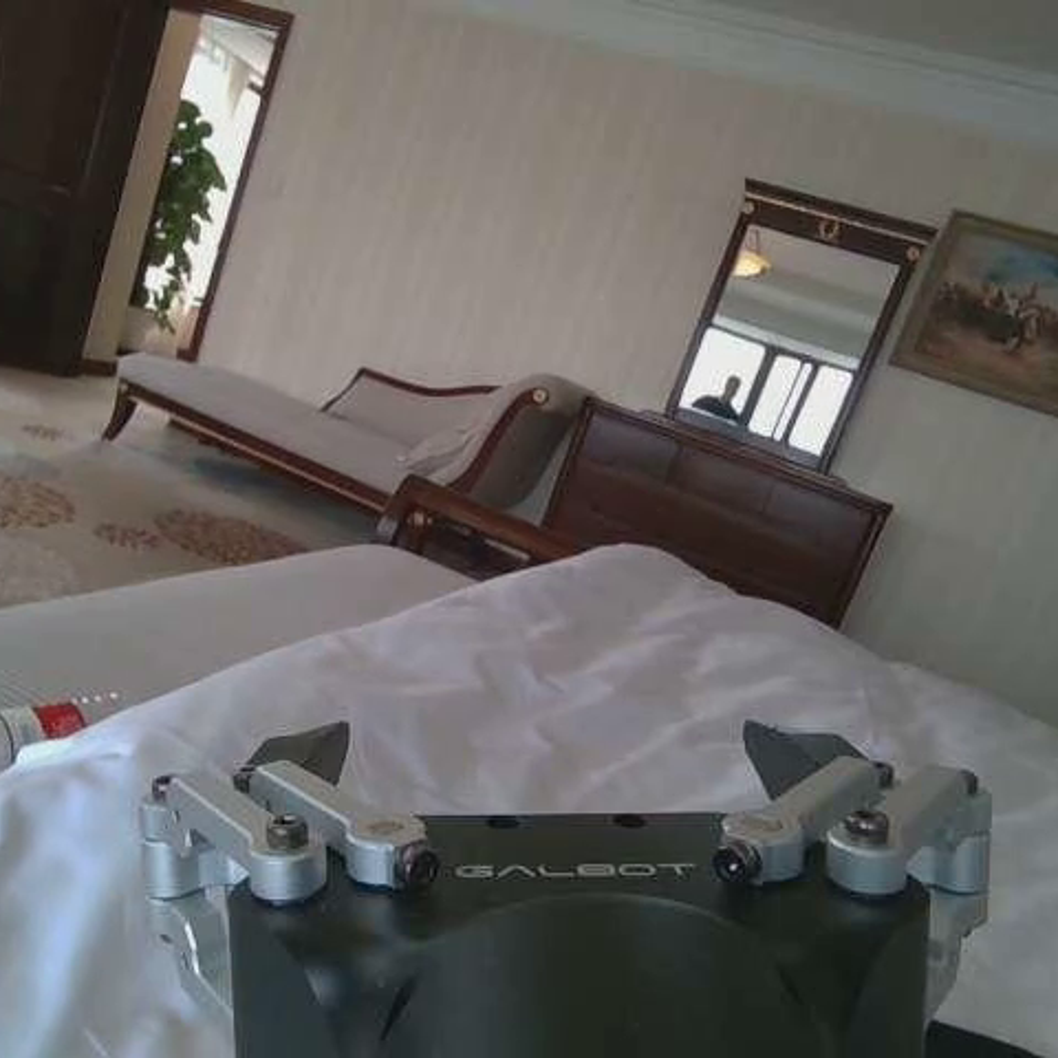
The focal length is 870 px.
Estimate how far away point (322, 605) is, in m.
1.337
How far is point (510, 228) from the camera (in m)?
3.800
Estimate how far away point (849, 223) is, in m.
3.305
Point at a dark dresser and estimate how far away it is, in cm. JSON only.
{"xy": [770, 527], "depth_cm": 309.2}
